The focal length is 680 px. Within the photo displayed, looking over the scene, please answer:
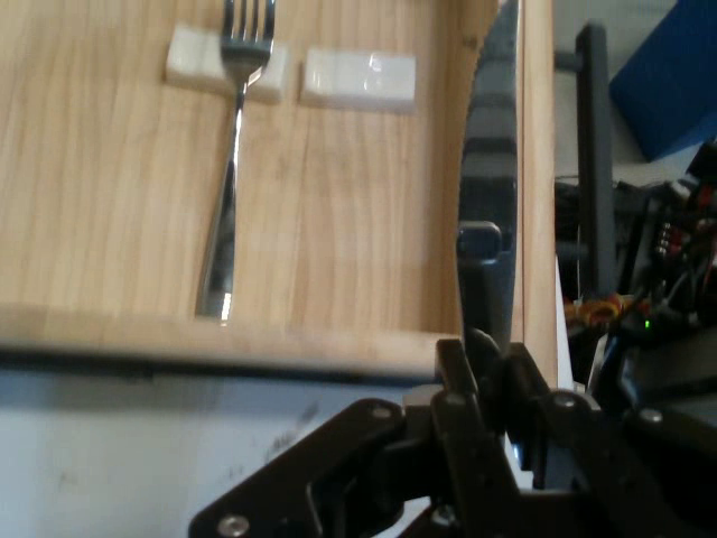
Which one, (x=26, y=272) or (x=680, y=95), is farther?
(x=680, y=95)

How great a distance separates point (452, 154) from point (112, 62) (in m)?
0.230

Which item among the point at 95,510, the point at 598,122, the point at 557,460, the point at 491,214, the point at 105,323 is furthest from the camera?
the point at 598,122

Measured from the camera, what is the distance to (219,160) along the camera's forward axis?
0.435m

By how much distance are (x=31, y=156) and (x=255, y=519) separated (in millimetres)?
386

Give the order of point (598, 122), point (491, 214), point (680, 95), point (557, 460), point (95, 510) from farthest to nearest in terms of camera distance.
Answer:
point (680, 95) > point (598, 122) > point (95, 510) > point (491, 214) > point (557, 460)

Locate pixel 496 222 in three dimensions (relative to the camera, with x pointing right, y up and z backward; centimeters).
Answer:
(3.5, 1.2, -17.4)

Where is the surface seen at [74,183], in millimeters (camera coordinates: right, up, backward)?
(-176, 53, -422)

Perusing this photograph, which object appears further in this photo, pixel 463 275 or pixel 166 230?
pixel 166 230

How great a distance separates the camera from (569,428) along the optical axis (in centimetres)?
12.4

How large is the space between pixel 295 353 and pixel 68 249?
0.162 metres

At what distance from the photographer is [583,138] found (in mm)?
471

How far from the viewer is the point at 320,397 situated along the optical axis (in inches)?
16.99

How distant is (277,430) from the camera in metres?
0.423

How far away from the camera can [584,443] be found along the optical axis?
0.118 meters

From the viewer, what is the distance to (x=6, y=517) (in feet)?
1.286

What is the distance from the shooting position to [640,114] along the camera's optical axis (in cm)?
114.6

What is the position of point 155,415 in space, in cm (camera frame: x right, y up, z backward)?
(-12.5, -9.0, -41.7)

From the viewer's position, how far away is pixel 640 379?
2.433 ft

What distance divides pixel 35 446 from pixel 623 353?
23.47 inches

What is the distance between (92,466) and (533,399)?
340 millimetres

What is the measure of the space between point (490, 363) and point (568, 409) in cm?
4.0
